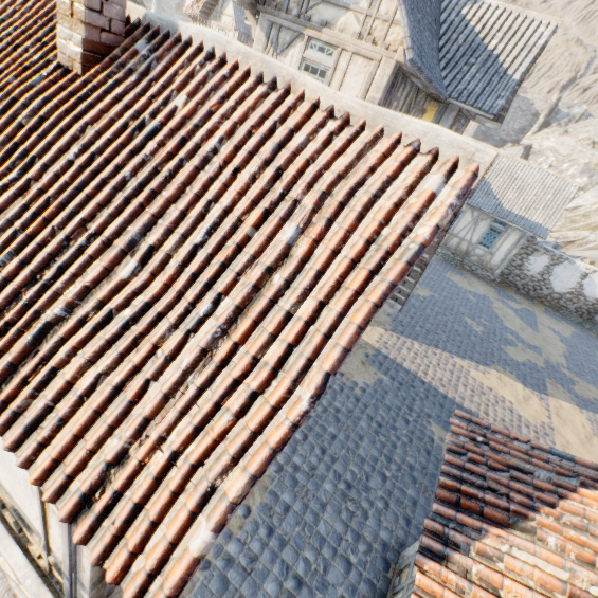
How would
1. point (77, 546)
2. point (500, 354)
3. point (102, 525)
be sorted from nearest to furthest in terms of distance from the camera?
point (102, 525)
point (77, 546)
point (500, 354)

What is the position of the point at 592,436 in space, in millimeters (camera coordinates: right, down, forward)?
(9512, 4492, 11445)

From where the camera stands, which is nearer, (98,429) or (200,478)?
(200,478)

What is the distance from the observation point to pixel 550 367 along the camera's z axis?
14537 millimetres

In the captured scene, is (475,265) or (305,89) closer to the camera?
(305,89)

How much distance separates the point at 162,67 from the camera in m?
3.86

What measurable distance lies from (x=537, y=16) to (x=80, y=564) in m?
17.2

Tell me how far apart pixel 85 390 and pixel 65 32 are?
13.8 feet

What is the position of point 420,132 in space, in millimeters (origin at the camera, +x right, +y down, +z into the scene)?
(1095, -1502, 3137)

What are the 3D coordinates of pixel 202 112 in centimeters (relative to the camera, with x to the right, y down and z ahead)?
(-103, -197, 356)

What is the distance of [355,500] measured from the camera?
6.57 metres

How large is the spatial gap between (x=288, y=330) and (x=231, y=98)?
2677 mm

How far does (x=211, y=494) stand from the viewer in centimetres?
234

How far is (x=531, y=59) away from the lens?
10909mm

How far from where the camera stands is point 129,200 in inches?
130

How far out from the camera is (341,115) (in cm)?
340

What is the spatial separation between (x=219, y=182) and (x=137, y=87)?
1863 millimetres

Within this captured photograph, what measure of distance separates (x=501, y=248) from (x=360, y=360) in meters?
15.4

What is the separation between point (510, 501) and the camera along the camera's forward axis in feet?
11.9

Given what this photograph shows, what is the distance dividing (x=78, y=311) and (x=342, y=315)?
235cm

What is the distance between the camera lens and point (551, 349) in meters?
16.1

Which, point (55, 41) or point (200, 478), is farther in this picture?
point (55, 41)

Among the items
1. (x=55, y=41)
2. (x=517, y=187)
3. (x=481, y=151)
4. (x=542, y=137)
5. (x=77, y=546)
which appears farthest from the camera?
(x=542, y=137)
